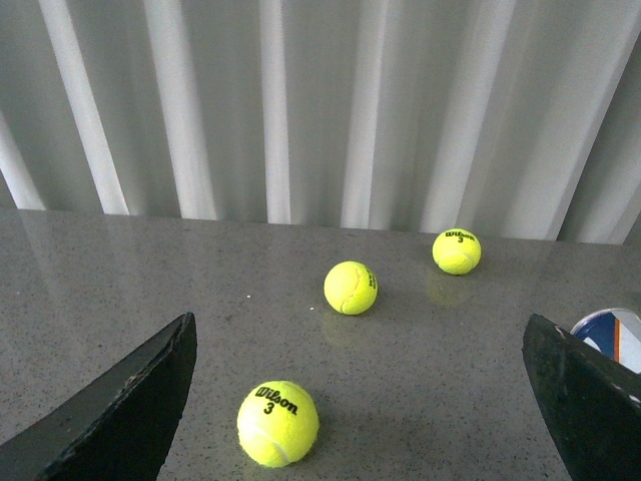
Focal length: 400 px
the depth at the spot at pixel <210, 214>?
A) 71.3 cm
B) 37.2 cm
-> A) 71.3 cm
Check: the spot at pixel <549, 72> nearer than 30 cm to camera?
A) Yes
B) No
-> B) No
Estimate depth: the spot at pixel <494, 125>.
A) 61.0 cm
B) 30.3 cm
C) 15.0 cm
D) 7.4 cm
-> A) 61.0 cm
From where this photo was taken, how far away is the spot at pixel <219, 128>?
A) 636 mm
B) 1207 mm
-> A) 636 mm
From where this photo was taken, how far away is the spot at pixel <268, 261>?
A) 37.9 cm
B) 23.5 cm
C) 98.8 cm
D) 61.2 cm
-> D) 61.2 cm
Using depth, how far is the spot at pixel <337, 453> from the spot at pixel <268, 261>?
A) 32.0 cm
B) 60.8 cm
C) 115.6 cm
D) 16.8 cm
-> A) 32.0 cm
